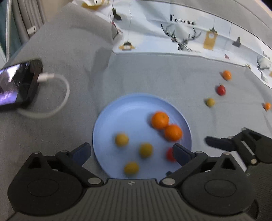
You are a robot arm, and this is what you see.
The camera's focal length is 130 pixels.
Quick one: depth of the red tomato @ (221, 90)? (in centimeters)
It's 33.0 centimeters away.
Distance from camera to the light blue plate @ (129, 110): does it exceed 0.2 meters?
Yes
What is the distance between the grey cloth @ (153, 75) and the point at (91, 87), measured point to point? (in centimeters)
It comes to 19.4 centimeters.
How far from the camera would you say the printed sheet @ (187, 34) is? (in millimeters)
Roughly 431 millimeters.
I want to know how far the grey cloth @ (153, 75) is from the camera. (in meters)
Looks like 0.355 meters.
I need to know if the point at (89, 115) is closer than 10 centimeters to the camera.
No
